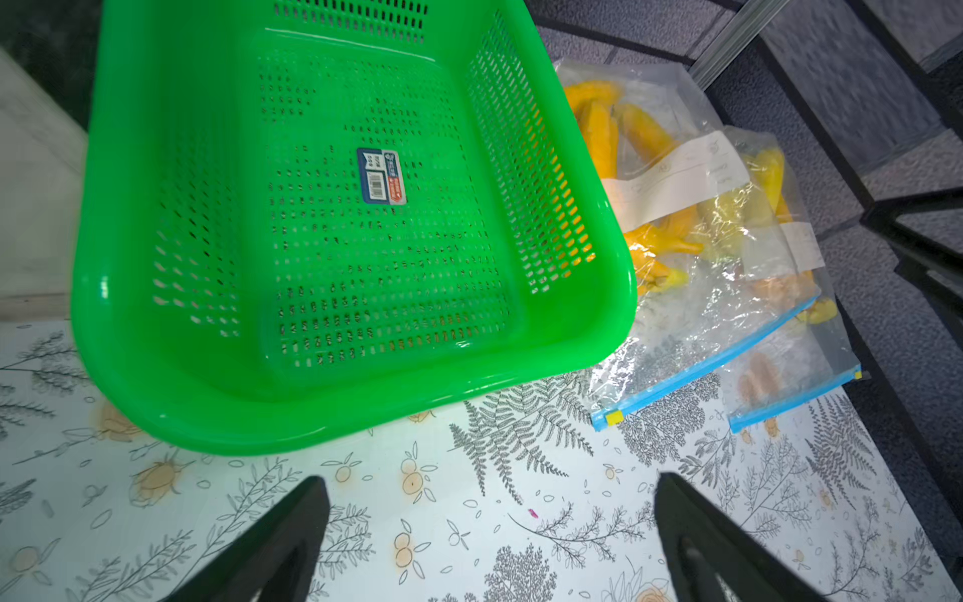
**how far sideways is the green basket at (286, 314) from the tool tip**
132 millimeters left to line up with the green basket at (286, 314).

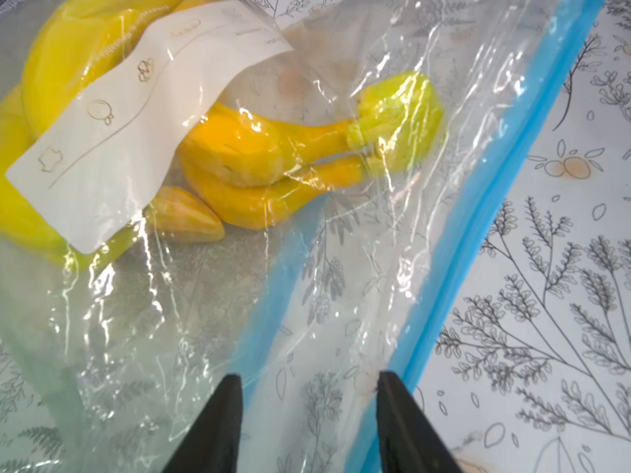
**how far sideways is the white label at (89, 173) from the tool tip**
88 millimeters left to line up with the white label at (89, 173).

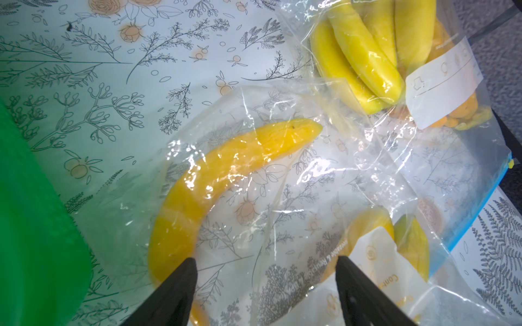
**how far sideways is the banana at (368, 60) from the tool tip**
98 millimeters right to line up with the banana at (368, 60).

